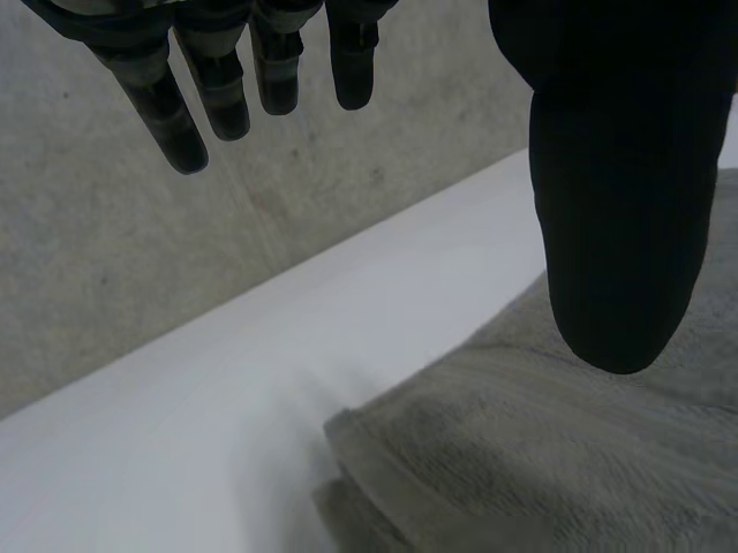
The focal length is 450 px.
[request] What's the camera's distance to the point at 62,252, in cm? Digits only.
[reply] 55.8
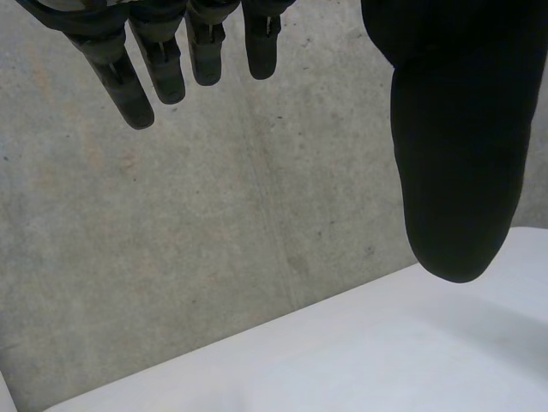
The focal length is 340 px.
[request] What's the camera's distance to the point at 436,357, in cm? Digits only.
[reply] 48.7
